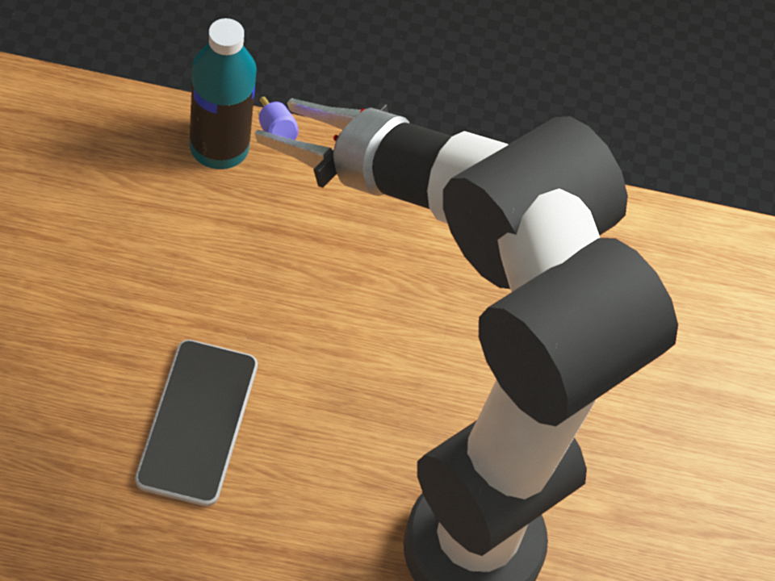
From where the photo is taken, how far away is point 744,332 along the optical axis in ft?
5.692

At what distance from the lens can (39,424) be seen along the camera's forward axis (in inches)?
63.20

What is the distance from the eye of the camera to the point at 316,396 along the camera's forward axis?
1650 millimetres

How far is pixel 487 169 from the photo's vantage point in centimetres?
131.2

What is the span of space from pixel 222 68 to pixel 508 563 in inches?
19.53

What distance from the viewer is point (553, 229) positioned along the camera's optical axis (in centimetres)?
127.3

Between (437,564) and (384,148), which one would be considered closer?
(384,148)

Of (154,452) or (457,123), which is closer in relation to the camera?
(154,452)

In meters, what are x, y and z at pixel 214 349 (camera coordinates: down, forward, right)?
(0.051, 1.653, -0.152)

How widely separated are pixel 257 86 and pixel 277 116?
1.516 metres

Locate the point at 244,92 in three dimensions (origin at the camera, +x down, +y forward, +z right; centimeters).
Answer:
(-17.6, 167.4, -12.7)

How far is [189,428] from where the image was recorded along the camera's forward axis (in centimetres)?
161.0

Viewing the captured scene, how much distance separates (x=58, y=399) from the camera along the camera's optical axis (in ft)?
5.313

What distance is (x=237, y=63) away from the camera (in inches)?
65.04

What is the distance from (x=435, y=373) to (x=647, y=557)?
0.809 feet

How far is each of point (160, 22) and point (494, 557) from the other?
168.1 centimetres

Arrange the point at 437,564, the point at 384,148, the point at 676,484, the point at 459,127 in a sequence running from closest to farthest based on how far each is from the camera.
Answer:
the point at 384,148
the point at 437,564
the point at 676,484
the point at 459,127
